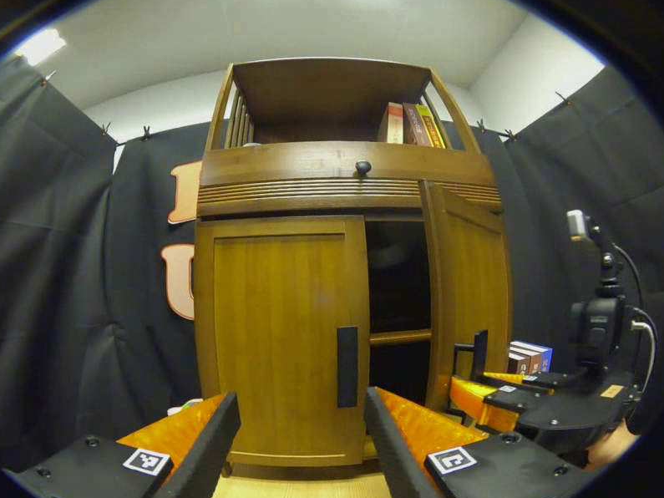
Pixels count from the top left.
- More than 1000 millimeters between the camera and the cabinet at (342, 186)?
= No
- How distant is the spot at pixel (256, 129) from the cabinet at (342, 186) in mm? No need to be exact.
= 667
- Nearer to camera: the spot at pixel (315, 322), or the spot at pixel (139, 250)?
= spot at pixel (315, 322)
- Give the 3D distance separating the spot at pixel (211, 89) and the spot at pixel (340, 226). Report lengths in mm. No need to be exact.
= 1679
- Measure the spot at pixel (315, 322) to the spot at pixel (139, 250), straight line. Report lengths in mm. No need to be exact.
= 902
